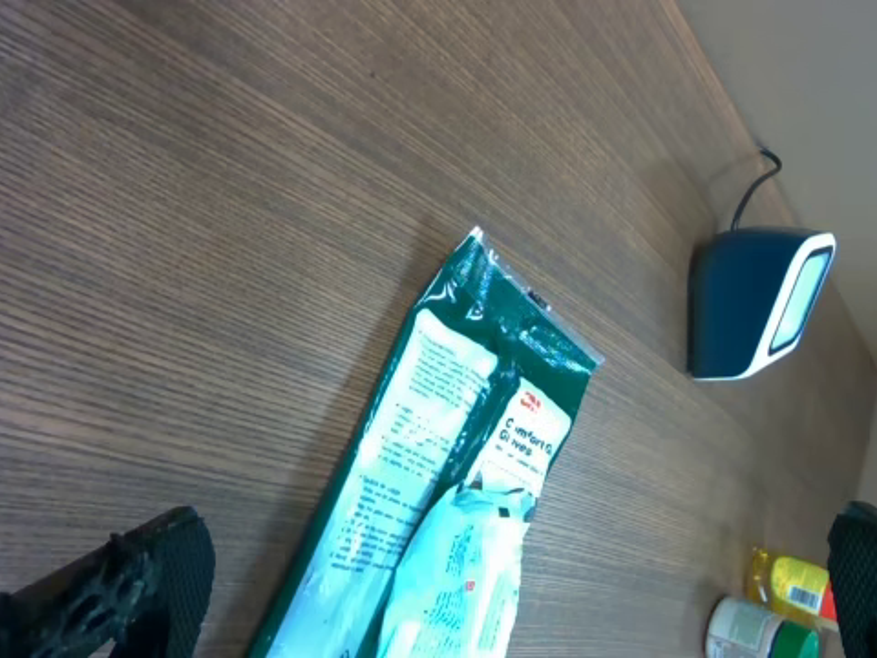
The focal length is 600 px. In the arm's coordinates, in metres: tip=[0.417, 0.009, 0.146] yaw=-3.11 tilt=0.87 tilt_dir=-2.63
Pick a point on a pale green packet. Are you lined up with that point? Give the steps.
Pale green packet: pixel (488, 366)
Going straight down, the gripper lands at: (186, 392)
Error right in the image ≈ 0.134 m
Error up in the image ≈ -0.004 m
Image right, in the arm's axes = (cos(yaw), sin(yaw)) = (cos(-3.11), sin(-3.11)) = (-1.000, -0.032)
Image up, in the arm's axes = (-sin(yaw), cos(yaw)) = (0.032, -1.000)
Move = error right × image right + error up × image up = 0.134 × (-1.000, -0.032) + (-0.004) × (0.032, -1.000) = (-0.134, 0.000) m
New position = tip + move = (0.417, 0.009) + (-0.134, 0.000) = (0.283, 0.009) m
Length of the move = √((-0.134)² + 0.000²) = 0.134 m
Lined up (within 0.02 m)? 0.134 ≥ 0.02, so no
